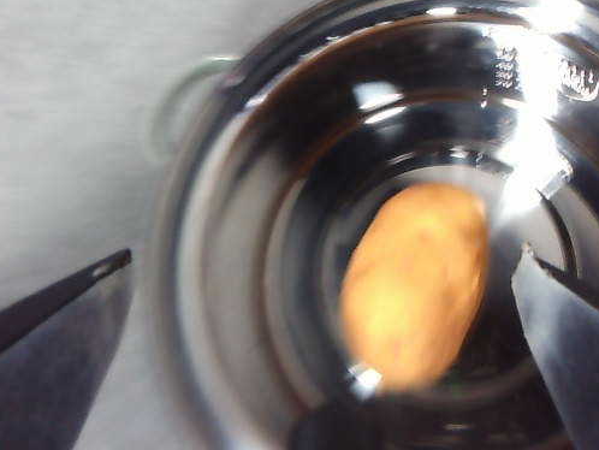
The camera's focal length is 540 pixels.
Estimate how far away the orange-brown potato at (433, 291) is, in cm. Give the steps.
Physical size ~ 6.3 cm
Edge pixels: (341, 284), (484, 295)
Size in pixels = sqrt((484 - 341)**2 + (295 - 284)**2) = 143 px
Depth = focal length * physical size / size in pixels = 540 * 6.3 / 143 = 23.8 cm
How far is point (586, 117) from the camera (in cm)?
24.1
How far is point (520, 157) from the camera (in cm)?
29.5
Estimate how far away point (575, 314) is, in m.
0.106
